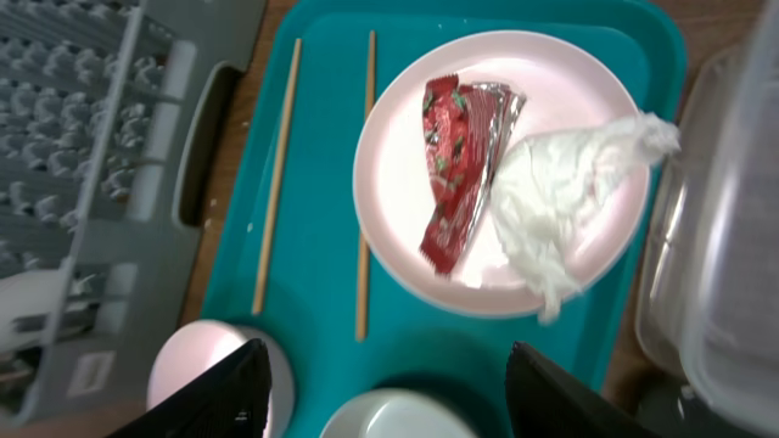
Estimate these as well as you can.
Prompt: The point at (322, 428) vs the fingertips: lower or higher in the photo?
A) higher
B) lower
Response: B

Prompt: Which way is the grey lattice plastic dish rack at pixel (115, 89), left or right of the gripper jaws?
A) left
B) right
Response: A

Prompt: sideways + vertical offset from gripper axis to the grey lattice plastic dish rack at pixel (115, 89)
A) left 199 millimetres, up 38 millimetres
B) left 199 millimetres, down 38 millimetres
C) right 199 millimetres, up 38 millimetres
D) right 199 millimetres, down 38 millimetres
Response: A

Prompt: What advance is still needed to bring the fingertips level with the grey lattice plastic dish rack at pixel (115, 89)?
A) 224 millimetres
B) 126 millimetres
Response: A

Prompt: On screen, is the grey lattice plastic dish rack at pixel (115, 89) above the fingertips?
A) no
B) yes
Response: B

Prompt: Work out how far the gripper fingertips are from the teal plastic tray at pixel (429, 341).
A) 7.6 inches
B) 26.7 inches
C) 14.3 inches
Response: A

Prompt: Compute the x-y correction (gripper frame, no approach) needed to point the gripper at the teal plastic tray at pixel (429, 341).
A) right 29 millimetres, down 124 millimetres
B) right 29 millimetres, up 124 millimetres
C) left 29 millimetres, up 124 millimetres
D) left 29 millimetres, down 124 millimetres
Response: A

